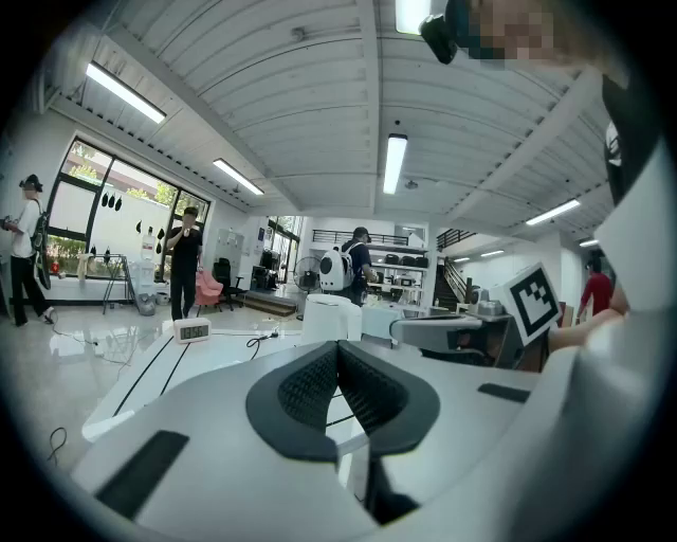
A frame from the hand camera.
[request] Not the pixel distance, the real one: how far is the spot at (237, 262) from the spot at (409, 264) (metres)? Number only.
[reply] 4.22
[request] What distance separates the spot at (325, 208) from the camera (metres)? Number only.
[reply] 3.97
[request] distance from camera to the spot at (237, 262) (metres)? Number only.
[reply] 3.85
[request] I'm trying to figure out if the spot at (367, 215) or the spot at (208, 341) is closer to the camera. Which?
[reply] spot at (208, 341)
